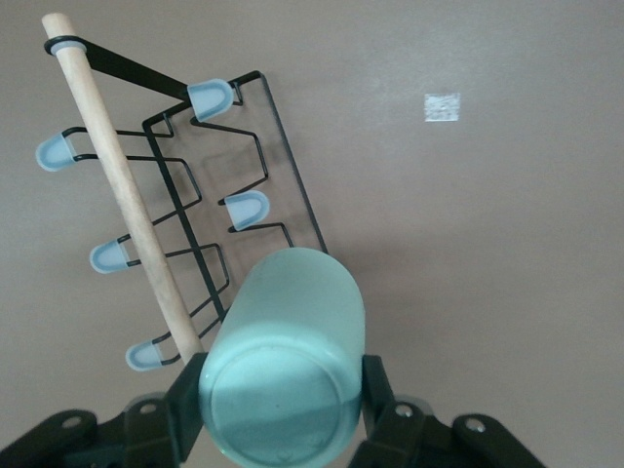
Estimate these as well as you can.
Operator: Guess how far the pale green plastic cup at (283, 375) is from the lens. Answer in mm. Use a full sentence.
Robot: Along the camera's viewing axis, the pale green plastic cup at (283, 375) is 130 millimeters out.
Operator: Guess how far pixel (270, 283) is from the lens. Answer in mm. Use a full sentence.
Robot: Along the camera's viewing axis, pixel (270, 283) is 172 millimeters out.
Operator: Guess how far pixel (109, 150) is from the lens. Answer in mm. Use a full sentence.
Robot: Along the camera's viewing axis, pixel (109, 150) is 197 millimeters out.
Operator: Guess how far pixel (475, 388) is from the lens. Answer in mm. Use a full sentence.
Robot: Along the camera's viewing axis, pixel (475, 388) is 378 millimeters out.
Operator: Guess how far pixel (219, 192) is from the lens. Answer in mm. Use a full sentence.
Robot: Along the camera's viewing axis, pixel (219, 192) is 382 millimeters out.
Operator: Guess how far pixel (166, 387) is from the lens. Answer in mm. Use a full sentence.
Robot: Along the camera's viewing axis, pixel (166, 387) is 434 millimeters out.
Operator: What's the depth of pixel (114, 395) in this frame, in mm? Use a full sentence.
Robot: From the lens, pixel (114, 395) is about 448 millimeters away.
Operator: Tell me the distance between the camera and pixel (250, 165). Answer in mm. Use a full sentence.
Robot: Seen from the camera, pixel (250, 165) lies at a depth of 372 millimeters.
